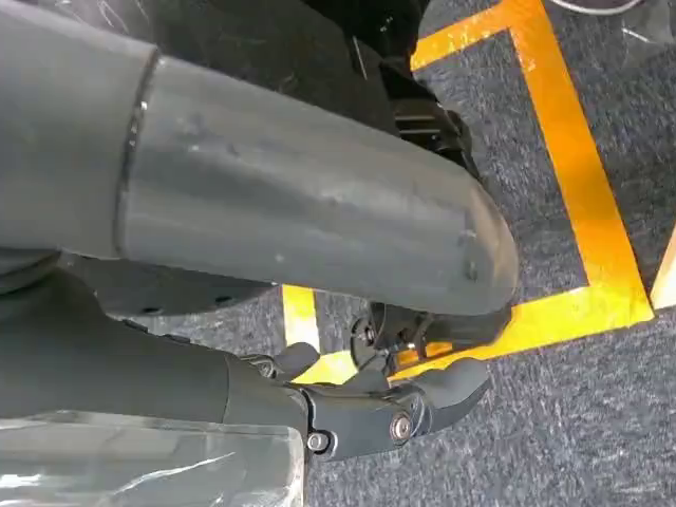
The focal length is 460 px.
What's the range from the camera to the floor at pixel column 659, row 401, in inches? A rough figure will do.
Roughly 20 inches.
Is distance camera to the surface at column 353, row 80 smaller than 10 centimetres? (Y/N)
N.
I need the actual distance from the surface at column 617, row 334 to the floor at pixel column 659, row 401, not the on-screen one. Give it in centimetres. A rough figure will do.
Roughly 9 centimetres.
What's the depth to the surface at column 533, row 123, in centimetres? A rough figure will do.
Roughly 69 centimetres.
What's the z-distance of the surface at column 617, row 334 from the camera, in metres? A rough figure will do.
Roughly 0.55 metres.
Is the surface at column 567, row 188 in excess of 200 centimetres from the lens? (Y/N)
N.
